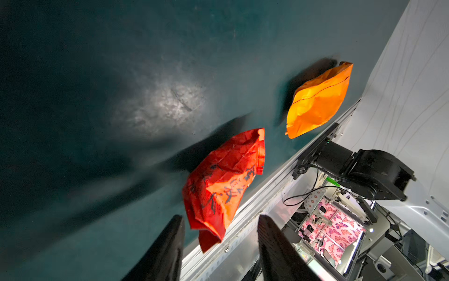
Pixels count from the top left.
If we moved the orange tea bag at pixel (318,100) instead of the camera, which way sideways would it need to go to be horizontally centred in the photo?
[A] left
[B] right
A
so is the red tea bag at pixel (223,185) more than 4.2 centimeters from the fingertips in a straight line or what?
[A] No
[B] Yes
A
vertically in the picture, does the orange tea bag at pixel (318,100) go down or up to reach the red tea bag at pixel (223,185)?
[A] up
[B] down
B
Taking the orange tea bag at pixel (318,100) as the reference, is the red tea bag at pixel (223,185) closer or farther from the camera's point of view?
[A] closer
[B] farther
A
